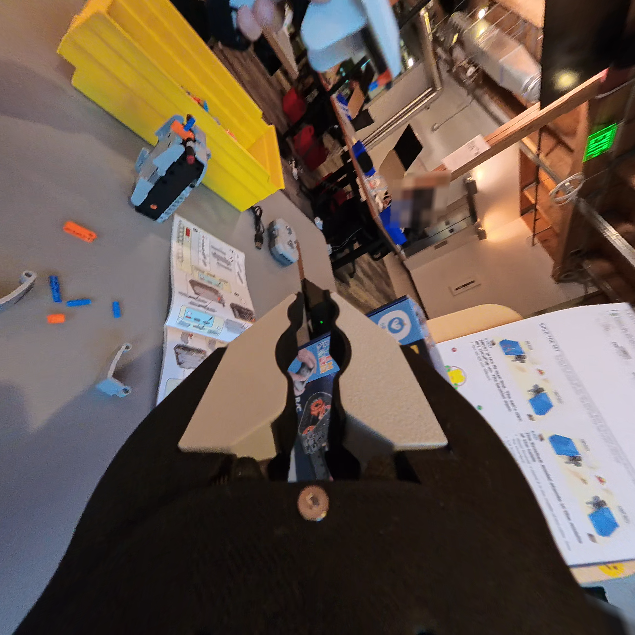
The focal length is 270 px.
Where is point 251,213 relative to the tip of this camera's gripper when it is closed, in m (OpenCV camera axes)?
(-0.136, -0.203, 0.401)

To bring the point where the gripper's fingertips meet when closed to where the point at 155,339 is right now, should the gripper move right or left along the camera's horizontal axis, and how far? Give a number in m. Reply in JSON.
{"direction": "left", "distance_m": 0.171}

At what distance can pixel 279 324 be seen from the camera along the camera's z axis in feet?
0.35

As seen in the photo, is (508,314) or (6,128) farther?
(508,314)

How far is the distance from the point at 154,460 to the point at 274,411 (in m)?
0.03

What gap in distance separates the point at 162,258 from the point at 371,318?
28.3 cm

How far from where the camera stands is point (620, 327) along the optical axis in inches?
16.04

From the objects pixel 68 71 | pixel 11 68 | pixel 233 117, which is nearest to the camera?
pixel 11 68

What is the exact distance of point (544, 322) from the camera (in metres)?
0.39

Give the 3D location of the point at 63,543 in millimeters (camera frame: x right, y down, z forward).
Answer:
(-169, 150, 177)

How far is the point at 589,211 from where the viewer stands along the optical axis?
3.58 m

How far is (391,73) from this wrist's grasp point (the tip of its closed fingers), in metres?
0.20

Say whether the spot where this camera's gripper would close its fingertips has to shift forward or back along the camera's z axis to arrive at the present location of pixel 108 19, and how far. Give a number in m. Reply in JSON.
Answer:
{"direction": "forward", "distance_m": 0.123}

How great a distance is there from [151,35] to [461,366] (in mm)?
715

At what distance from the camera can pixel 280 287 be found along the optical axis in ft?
1.74

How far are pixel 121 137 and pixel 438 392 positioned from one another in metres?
0.49

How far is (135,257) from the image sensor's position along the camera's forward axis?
0.30 metres

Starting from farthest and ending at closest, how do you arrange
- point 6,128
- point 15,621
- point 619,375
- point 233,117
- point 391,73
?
point 233,117
point 619,375
point 6,128
point 391,73
point 15,621

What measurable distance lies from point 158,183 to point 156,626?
0.37 meters

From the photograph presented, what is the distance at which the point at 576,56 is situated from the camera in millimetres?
2339

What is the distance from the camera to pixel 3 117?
25.2 centimetres

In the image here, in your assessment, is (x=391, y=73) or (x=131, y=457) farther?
(x=391, y=73)

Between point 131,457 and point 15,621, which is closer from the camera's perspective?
point 131,457

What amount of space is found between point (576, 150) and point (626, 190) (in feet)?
3.92

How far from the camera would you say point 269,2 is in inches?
8.01

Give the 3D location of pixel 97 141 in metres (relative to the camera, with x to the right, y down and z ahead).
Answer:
(-0.268, -0.215, 0.325)

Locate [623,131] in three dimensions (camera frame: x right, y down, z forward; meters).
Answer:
(3.416, -2.078, 2.976)
